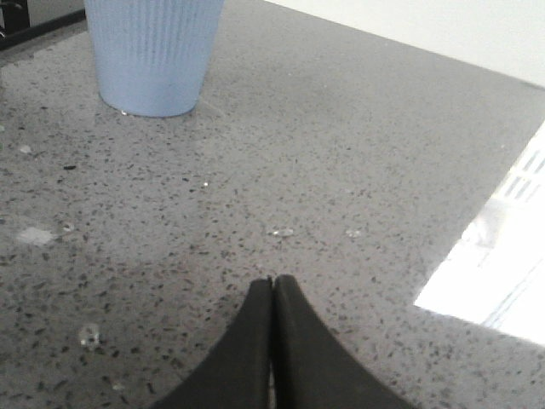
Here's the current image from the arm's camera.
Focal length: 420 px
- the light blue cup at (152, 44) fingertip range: 14.9 centimetres
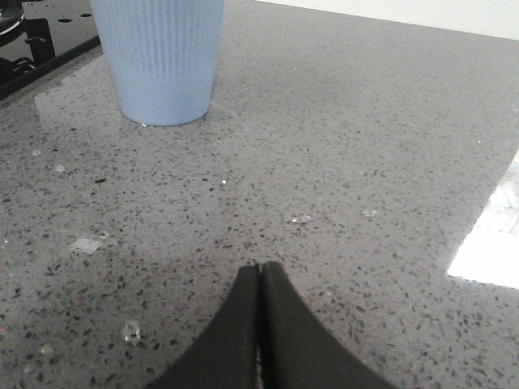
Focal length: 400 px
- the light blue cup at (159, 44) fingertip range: 14.5 centimetres
